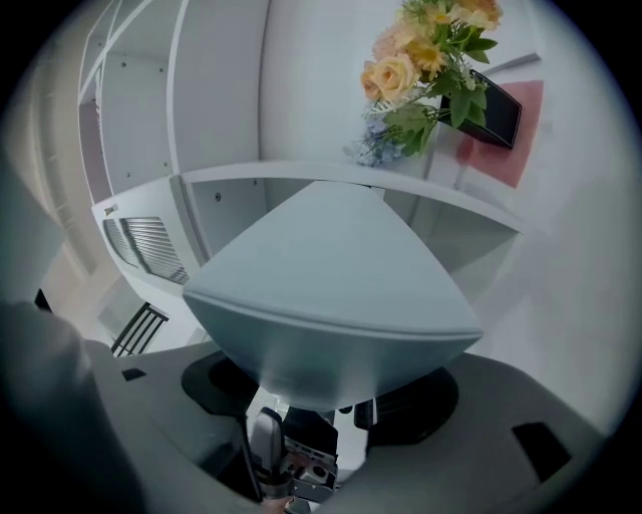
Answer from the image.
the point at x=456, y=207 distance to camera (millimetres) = 276
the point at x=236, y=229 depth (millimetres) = 297
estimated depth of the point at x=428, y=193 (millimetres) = 135
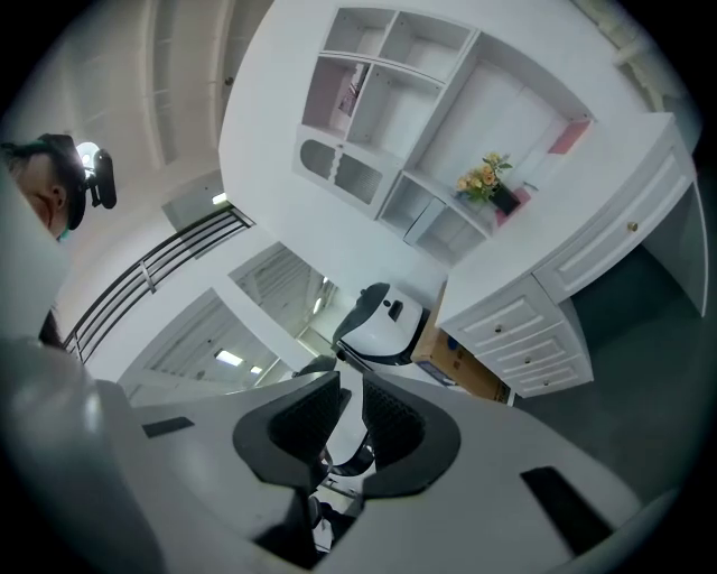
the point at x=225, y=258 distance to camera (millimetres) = 1804
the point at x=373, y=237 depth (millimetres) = 1303
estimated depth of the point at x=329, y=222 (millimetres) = 1454
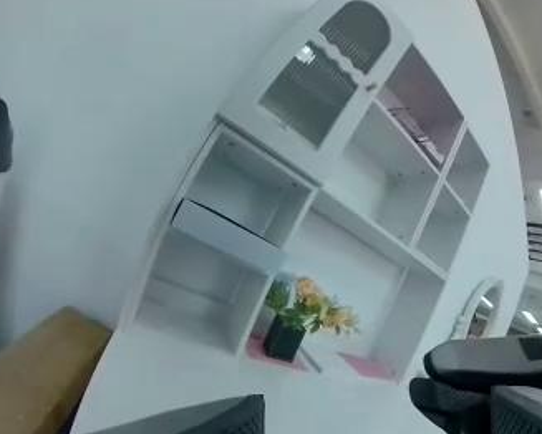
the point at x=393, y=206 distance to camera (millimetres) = 971
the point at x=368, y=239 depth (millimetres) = 927
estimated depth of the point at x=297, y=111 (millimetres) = 655
